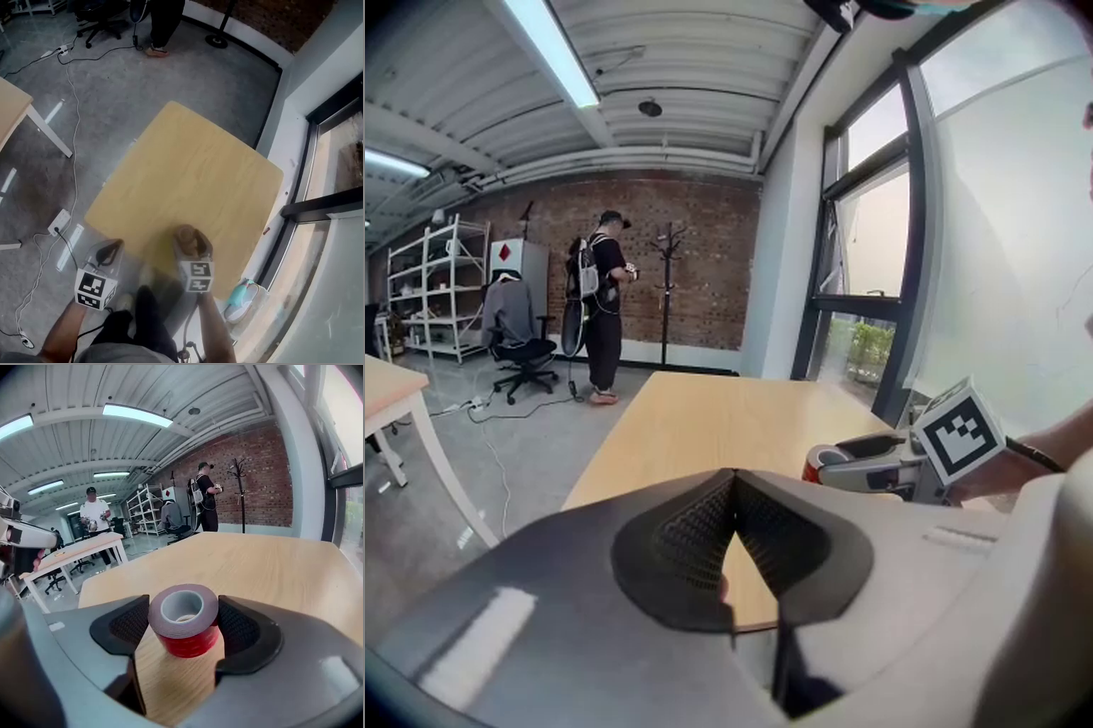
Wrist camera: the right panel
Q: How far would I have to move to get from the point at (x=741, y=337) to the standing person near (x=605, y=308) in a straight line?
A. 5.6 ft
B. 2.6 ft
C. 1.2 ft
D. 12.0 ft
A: A. 5.6 ft
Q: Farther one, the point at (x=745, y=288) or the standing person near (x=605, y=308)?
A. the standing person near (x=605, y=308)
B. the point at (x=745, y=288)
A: B. the point at (x=745, y=288)
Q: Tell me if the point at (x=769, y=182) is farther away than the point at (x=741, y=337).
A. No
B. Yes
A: A. No
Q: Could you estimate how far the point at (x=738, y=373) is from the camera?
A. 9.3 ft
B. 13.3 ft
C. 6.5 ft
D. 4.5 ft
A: A. 9.3 ft
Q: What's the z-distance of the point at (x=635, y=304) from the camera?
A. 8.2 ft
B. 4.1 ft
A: A. 8.2 ft
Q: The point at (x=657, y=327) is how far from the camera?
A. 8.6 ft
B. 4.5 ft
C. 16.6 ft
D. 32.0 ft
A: A. 8.6 ft
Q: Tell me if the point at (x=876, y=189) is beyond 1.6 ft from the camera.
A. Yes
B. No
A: A. Yes
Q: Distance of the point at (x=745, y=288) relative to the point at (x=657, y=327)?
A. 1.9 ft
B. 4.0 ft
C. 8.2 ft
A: B. 4.0 ft
